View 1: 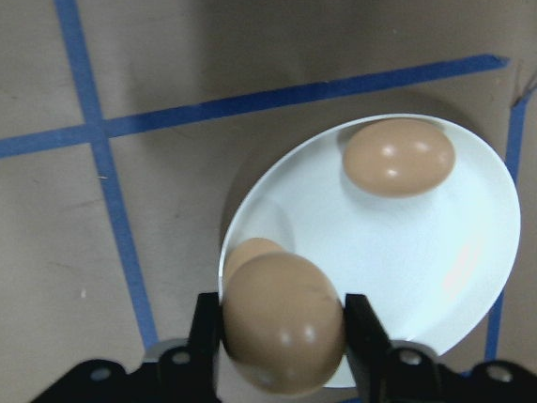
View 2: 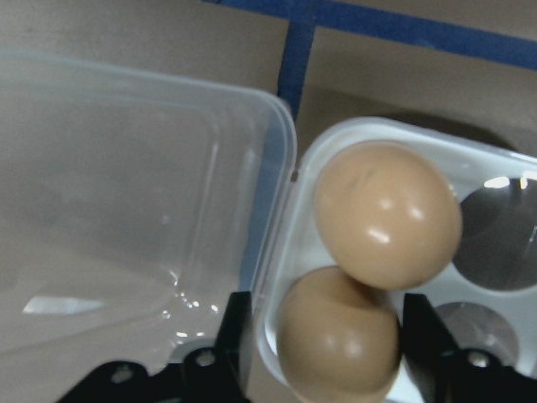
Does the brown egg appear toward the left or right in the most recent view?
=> right
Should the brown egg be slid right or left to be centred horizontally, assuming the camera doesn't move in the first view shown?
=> left
